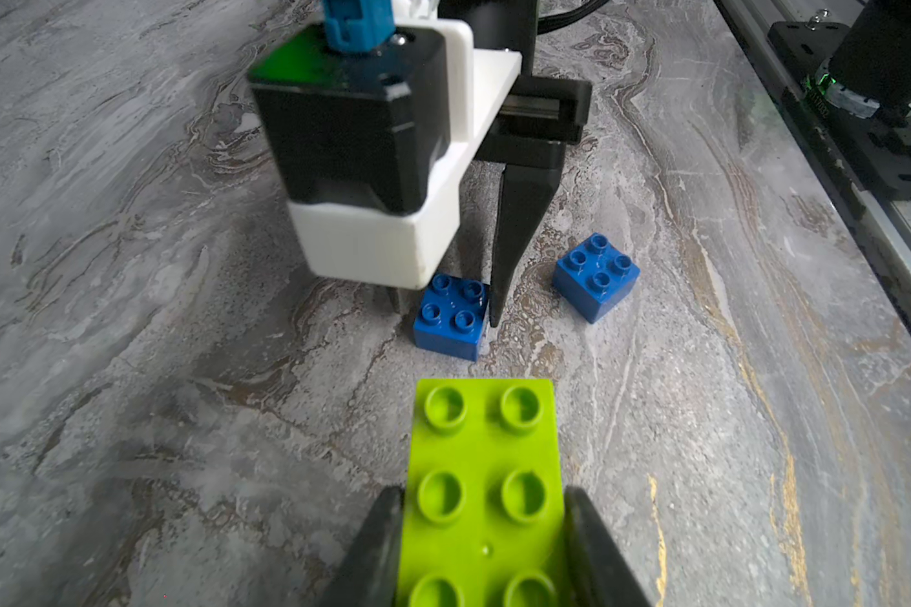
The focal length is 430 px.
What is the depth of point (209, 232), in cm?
25.9
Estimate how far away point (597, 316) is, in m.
0.23
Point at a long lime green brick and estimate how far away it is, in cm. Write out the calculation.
Position in the image: (482, 604)
Opposite edges: (402, 529), (562, 529)
Size in the image = 562 - 402 = 160 px
True size ≈ 3.1 cm
Distance = focal length × true size / size in the image = 430 × 3.1 / 160 = 8.3 cm
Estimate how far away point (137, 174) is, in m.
0.28
